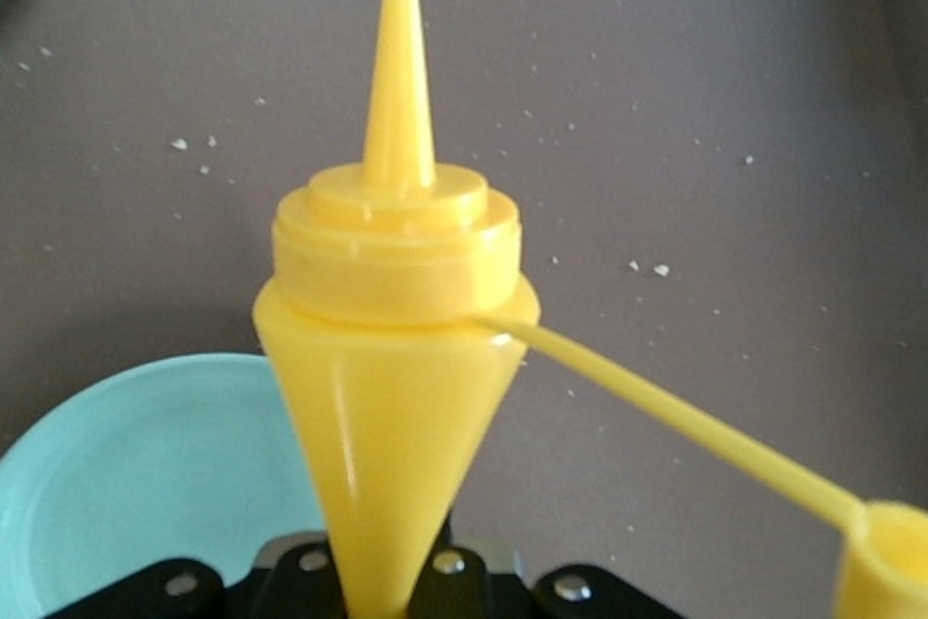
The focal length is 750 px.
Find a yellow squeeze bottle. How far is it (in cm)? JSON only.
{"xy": [395, 246], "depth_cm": 10.3}
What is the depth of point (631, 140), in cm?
38.5
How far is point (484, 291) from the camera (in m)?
0.107
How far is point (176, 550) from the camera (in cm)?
34.4
